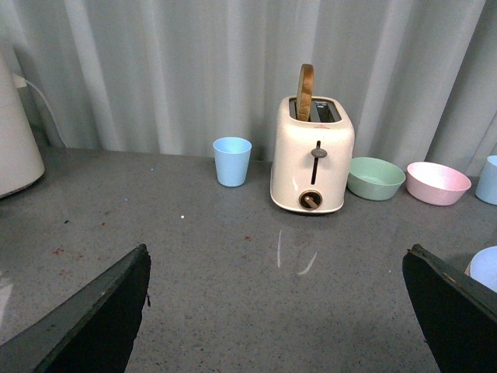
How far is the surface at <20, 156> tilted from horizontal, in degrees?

87

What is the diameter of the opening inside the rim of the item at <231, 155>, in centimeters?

7

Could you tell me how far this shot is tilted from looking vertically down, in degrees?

60

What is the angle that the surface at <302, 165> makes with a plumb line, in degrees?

3

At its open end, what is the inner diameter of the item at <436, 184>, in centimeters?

12

